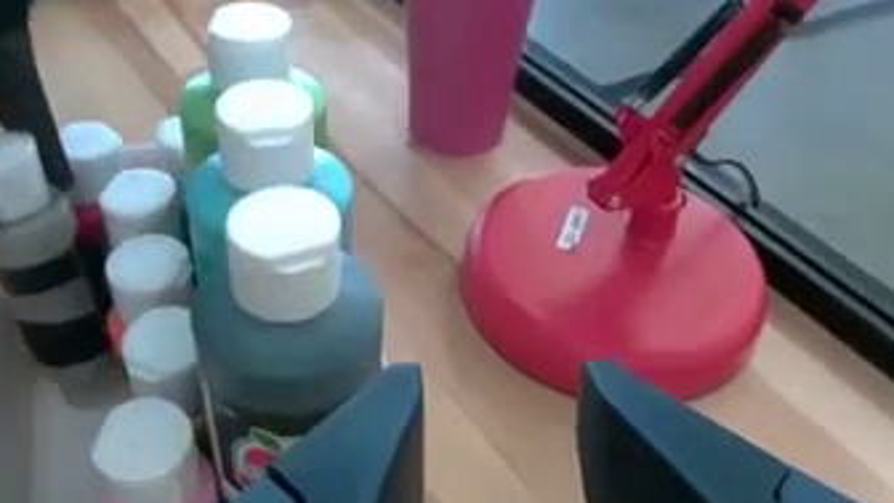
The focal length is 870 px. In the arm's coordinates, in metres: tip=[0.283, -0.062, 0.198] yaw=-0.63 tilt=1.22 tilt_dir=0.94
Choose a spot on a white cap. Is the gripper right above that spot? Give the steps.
White cap: pixel (11, 184)
Spot straight below the gripper: below the image
Gap right in the image ≈ -0.153 m
Gap up in the image ≈ 0.163 m
Image right, in the arm's axes = (cos(yaw), sin(yaw)) = (cos(-0.63), sin(-0.63)) = (0.808, -0.589)
Image up, in the arm's axes = (-sin(yaw), cos(yaw)) = (0.589, 0.808)
Move = gap right × image right + gap up × image up = -0.153 × (0.808, -0.589) + 0.163 × (0.589, 0.808) = (-0.028, 0.222) m
New position = tip + move = (0.283, -0.062) + (-0.028, 0.222) = (0.255, 0.160) m
Length of the move = √((-0.028)² + 0.222²) = 0.224 m
Lined up (within 0.02 m)? 0.224 ≥ 0.02, so no
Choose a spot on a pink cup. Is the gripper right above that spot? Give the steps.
Pink cup: pixel (469, 11)
Spot straight below the gripper: below the image
Gap right in the image ≈ 0.005 m
Gap up in the image ≈ 0.359 m
Image right, in the arm's axes = (cos(yaw), sin(yaw)) = (cos(-0.63), sin(-0.63)) = (0.808, -0.589)
Image up, in the arm's axes = (-sin(yaw), cos(yaw)) = (0.589, 0.808)
Move = gap right × image right + gap up × image up = 0.005 × (0.808, -0.589) + 0.359 × (0.589, 0.808) = (0.215, 0.287) m
New position = tip + move = (0.283, -0.062) + (0.215, 0.287) = (0.498, 0.225) m
Length of the move = √(0.215² + 0.287²) = 0.359 m
Lined up (within 0.02 m)? 0.359 ≥ 0.02, so no
